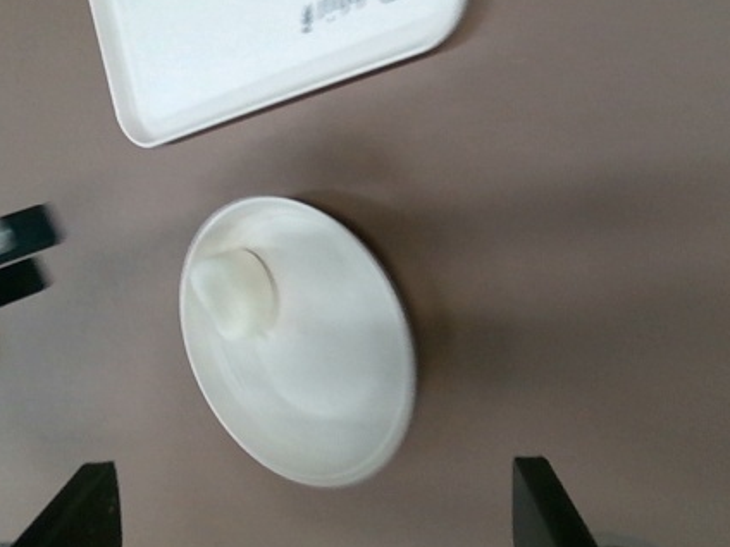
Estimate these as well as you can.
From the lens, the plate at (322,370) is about 17.2 inches away.
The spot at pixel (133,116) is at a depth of 19.5 inches.
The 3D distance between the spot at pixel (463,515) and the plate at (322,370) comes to 4.9 inches.
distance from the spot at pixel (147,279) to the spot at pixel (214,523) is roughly 8.2 inches
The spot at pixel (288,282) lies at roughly 17.3 inches from the camera.
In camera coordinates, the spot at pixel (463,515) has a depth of 16.5 inches.
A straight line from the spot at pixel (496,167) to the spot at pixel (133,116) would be 11.4 inches long.
